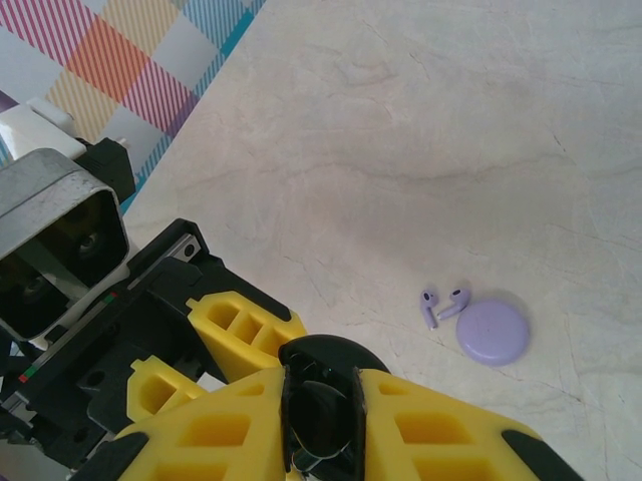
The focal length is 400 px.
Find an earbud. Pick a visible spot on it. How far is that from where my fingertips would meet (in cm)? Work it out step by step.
Where the fingertips would meet: pixel (322, 390), depth ~ 9.3 cm
Earbud: pixel (459, 296), depth ~ 31.2 cm
Forward = object depth - fingertip depth = 31.2 - 9.3 = 21.9 cm
Right of the fingertips ~ 11.2 cm
Down from the fingertips ~ 0.8 cm
Distance = sqrt(forward**2 + right**2 + down**2) = sqrt(21.9**2 + 11.2**2 + 0.8**2) = 24.6 cm
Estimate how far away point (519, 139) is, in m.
0.341
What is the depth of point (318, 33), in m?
0.536
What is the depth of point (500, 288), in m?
0.310
